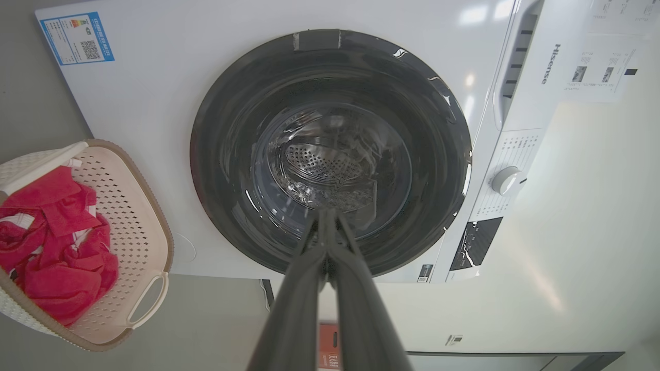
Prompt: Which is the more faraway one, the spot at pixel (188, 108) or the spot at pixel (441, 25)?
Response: The spot at pixel (188, 108).

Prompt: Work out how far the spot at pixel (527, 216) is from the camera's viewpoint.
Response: 29in.

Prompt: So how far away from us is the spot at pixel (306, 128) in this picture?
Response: 19in.

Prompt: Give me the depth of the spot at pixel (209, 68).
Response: 16in.

